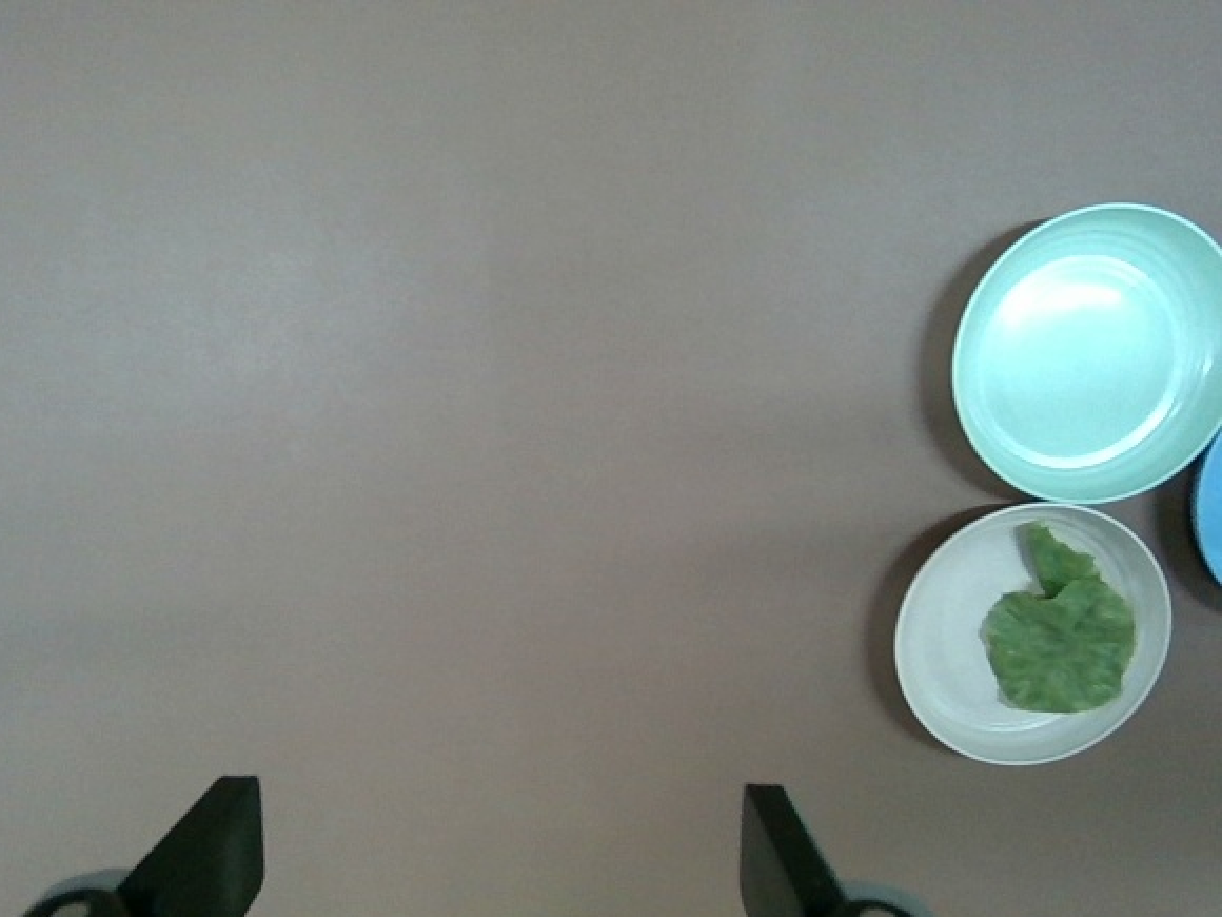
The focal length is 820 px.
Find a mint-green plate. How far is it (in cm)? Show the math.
Pixel: (1088, 342)
Edges: (1087, 207), (1087, 502)
Size in pixels = 502 - 207 = 295 px
Real size ≈ 19.7 cm
Distance = focal length · real size / size in pixels = 820 · 19.7 / 295 = 54.8 cm
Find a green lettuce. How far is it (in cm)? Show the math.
Pixel: (1060, 644)
Edges: (1031, 708), (1091, 560)
Size in pixels = √((1091 - 1031)² + (708 - 560)²) = 160 px
Real size ≈ 11.9 cm
Distance = focal length · real size / size in pixels = 820 · 11.9 / 160 = 61.0 cm
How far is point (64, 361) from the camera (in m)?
0.56
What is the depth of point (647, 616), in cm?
60.1
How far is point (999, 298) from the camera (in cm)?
54.8
